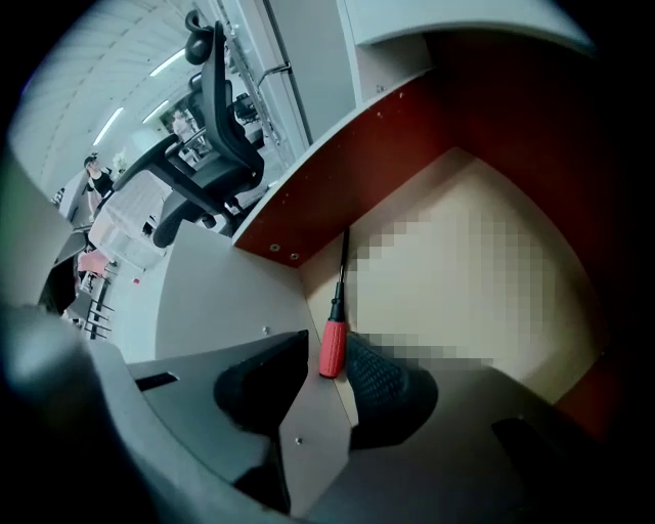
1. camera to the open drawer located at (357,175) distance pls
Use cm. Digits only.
13.8
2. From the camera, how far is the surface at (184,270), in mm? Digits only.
99
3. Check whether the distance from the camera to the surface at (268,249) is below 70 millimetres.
no
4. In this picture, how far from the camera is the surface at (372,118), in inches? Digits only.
3.9
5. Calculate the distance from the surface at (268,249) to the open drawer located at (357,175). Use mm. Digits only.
125
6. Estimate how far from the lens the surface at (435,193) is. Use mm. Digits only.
138
